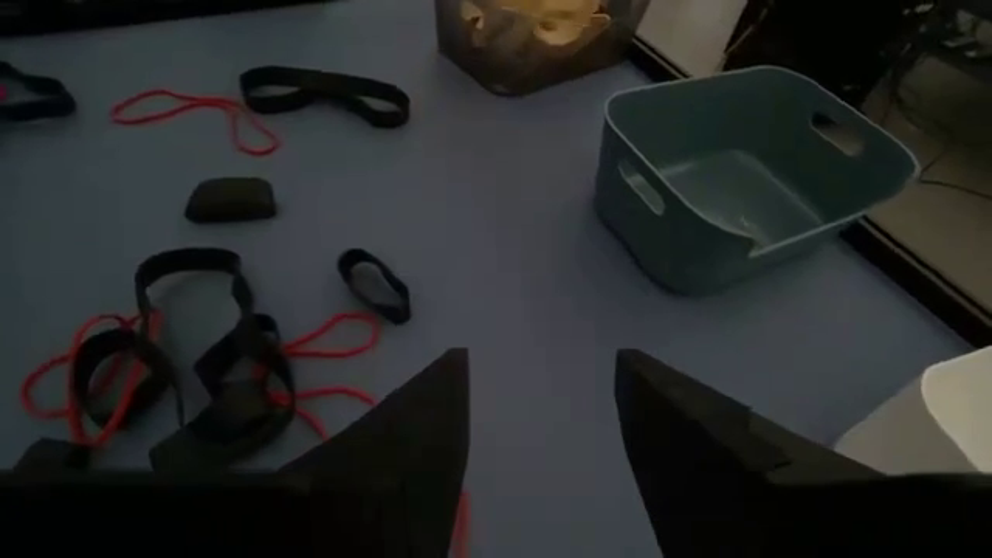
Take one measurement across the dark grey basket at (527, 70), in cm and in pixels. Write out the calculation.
Actual size ≈ 19.6 cm
Opposite edges: (439, 48), (628, 48)
Size in the image = 628 - 439 = 189 px
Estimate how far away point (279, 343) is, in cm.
27.8
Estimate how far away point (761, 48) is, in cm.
219.4
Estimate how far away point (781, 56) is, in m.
2.134
